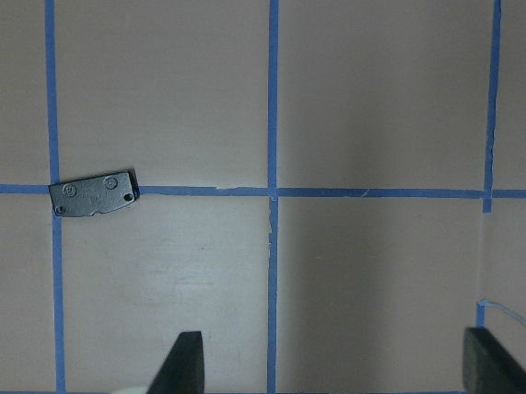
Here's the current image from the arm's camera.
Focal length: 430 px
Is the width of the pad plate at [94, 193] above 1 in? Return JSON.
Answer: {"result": true}
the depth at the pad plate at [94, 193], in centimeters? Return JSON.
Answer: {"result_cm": 46.1}
